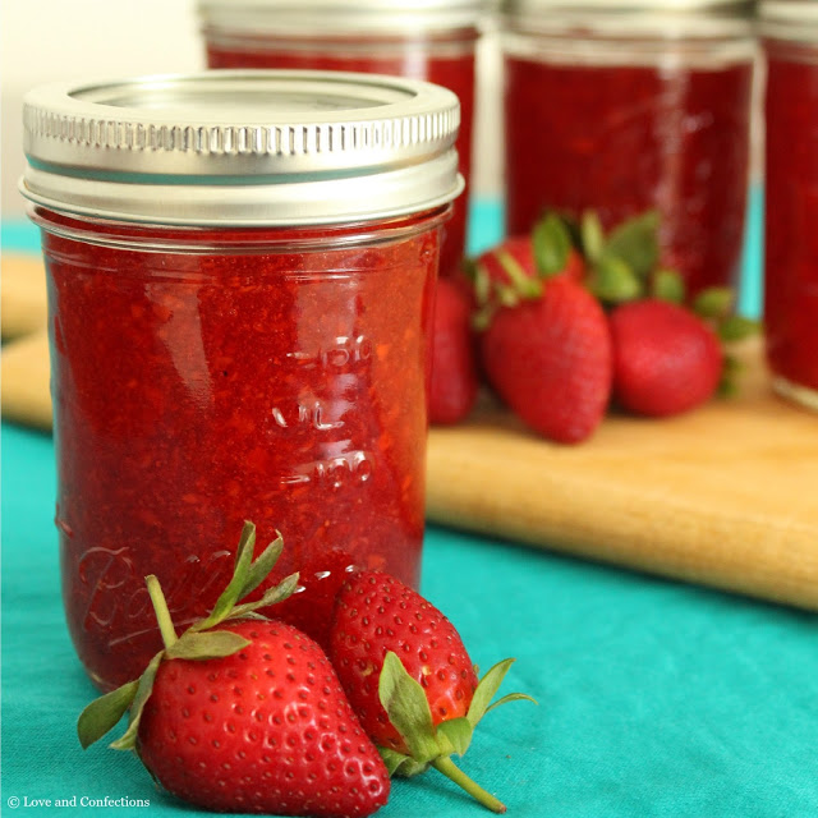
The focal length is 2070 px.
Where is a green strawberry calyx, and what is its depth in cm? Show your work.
Location: (189, 640)
Endpoints: (82, 745), (281, 548)
Size in pixels = √((281 - 82)² + (745 - 548)²) = 280 px
Real size ≈ 4.5 cm
Depth = focal length × real size / size in pixels = 2070 × 4.5 / 280 = 33.3 cm
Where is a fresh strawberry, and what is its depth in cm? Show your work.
Location: (409, 679)
Endpoints: (353, 577), (493, 809)
Size in pixels = √((493 - 353)² + (809 - 577)²) = 271 px
Real size ≈ 4.4 cm
Depth = focal length × real size / size in pixels = 2070 × 4.4 / 271 = 33.6 cm
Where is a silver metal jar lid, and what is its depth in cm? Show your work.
Location: (243, 147)
Endpoints: (24, 147), (454, 147)
Size in pixels = 454 - 24 = 430 px
Real size ≈ 7.0 cm
Depth = focal length × real size / size in pixels = 2070 × 7.0 / 430 = 33.7 cm
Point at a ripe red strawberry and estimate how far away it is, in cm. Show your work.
Location: (260, 731)
Endpoints: (147, 701), (385, 770)
Size in pixels = √((385 - 147)² + (770 - 701)²) = 248 px
Real size ≈ 3.9 cm
Depth = focal length × real size / size in pixels = 2070 × 3.9 / 248 = 32.6 cm
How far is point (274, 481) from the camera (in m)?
0.350
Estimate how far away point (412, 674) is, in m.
0.335
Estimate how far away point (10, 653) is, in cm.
39.3
